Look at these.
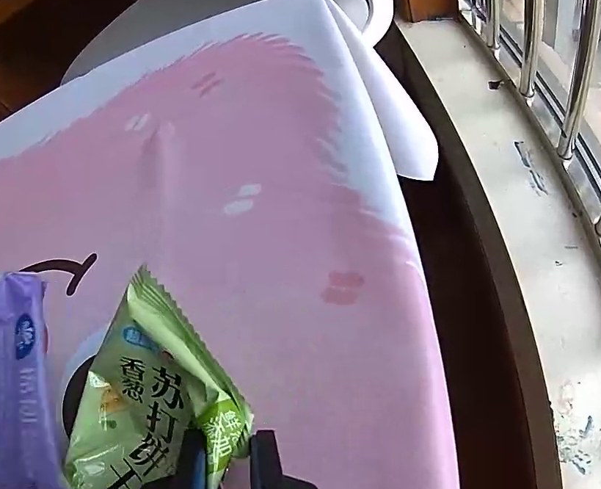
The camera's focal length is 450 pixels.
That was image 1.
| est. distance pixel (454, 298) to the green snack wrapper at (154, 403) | 792 millimeters |
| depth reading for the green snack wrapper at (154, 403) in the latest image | 106 millimeters |
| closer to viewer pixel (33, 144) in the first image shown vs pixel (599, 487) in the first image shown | Pixel (33, 144) in the first image shown |
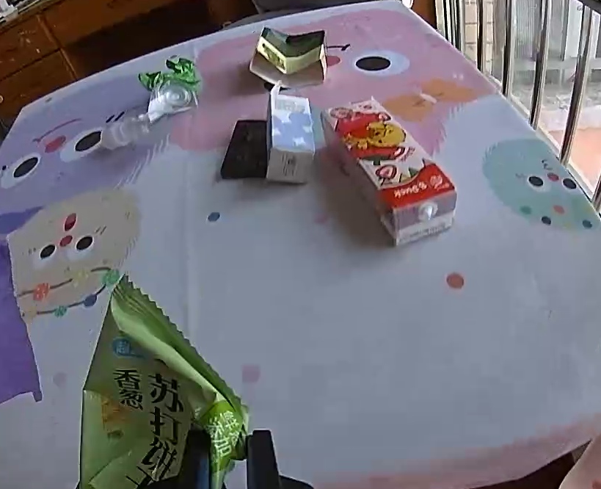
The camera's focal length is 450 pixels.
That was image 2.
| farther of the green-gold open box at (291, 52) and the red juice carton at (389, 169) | The green-gold open box |
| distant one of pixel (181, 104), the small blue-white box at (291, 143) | Pixel (181, 104) |
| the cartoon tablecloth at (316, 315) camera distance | 304 millimeters |
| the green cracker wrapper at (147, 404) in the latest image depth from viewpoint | 109 millimeters |
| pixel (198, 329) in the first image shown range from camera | 161 millimeters |
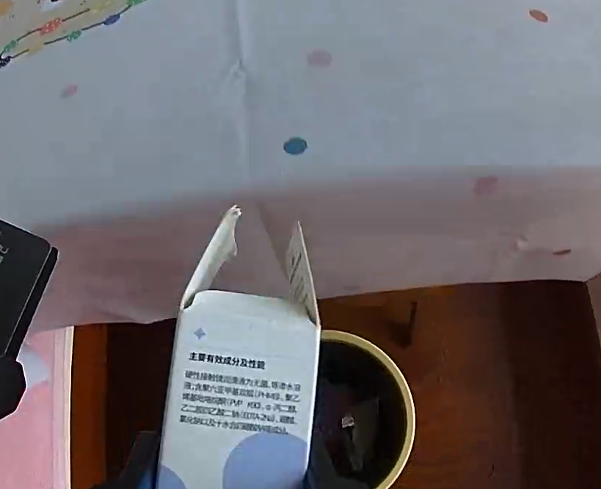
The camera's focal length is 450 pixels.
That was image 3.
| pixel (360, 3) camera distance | 251 millimeters |
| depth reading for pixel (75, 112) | 239 millimeters |
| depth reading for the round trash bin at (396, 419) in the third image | 580 millimeters |
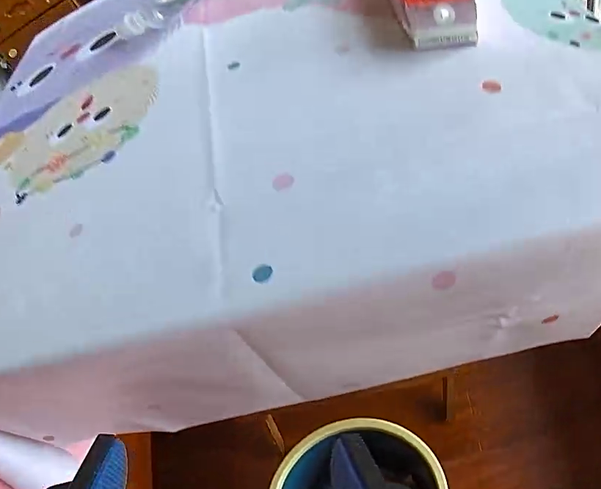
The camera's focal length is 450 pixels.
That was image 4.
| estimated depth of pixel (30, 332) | 254 millimeters |
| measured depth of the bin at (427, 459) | 533 millimeters |
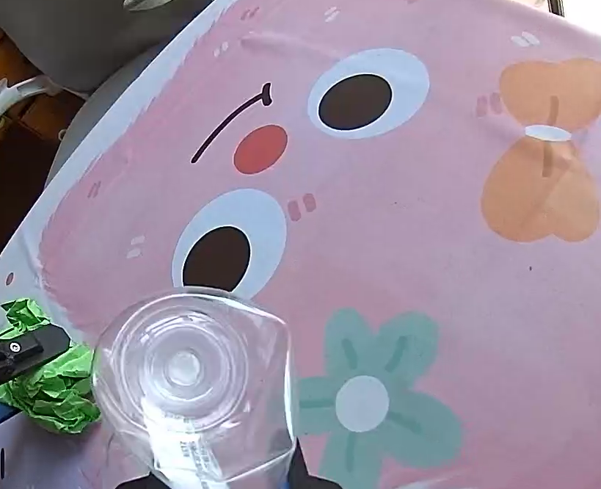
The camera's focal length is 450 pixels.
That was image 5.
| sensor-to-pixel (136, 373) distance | 100 millimeters |
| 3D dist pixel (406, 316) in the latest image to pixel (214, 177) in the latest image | 129 millimeters |
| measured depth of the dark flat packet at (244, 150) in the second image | 424 millimeters |
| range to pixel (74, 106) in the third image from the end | 241 millimeters |
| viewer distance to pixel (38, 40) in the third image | 288 millimeters |
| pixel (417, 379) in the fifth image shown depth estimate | 136 millimeters |
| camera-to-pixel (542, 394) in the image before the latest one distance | 759 millimeters |
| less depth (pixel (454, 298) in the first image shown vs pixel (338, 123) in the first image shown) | Pixel (338, 123) in the first image shown |
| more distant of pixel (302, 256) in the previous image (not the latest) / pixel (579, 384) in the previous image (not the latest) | Pixel (579, 384) in the previous image (not the latest) |
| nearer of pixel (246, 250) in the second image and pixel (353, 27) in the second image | Pixel (246, 250) in the second image |
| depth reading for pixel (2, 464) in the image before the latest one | 347 millimeters |
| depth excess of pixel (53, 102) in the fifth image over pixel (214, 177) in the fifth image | 717 millimeters |
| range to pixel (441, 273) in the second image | 312 millimeters |
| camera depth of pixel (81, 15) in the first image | 950 millimeters |
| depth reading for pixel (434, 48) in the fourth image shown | 303 millimeters |
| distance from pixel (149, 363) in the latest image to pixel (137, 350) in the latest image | 5 millimeters |
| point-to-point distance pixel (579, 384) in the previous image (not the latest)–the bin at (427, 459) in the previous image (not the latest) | 449 millimeters |
